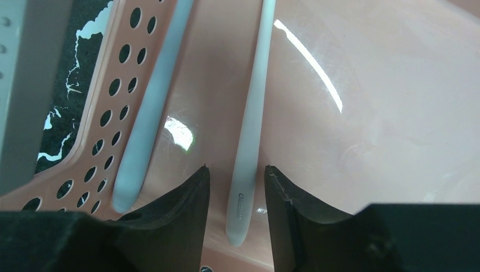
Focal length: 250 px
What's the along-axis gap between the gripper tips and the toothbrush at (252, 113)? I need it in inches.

Approx. 0.8 inches

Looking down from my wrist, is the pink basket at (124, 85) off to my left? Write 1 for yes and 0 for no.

1

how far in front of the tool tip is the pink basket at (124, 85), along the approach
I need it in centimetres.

Approx. 0.6 centimetres

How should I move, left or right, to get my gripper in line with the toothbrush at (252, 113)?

Right

